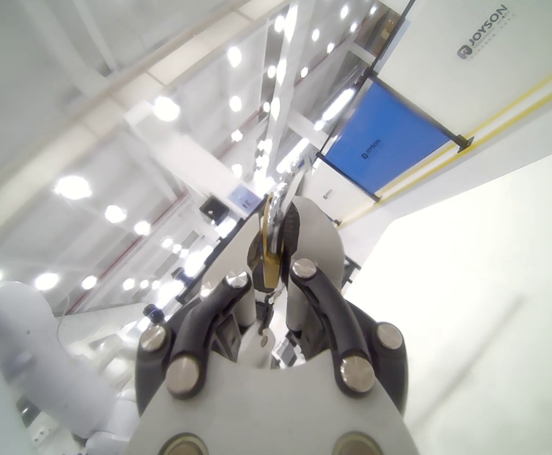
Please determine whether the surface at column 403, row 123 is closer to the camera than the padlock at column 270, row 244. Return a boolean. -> False
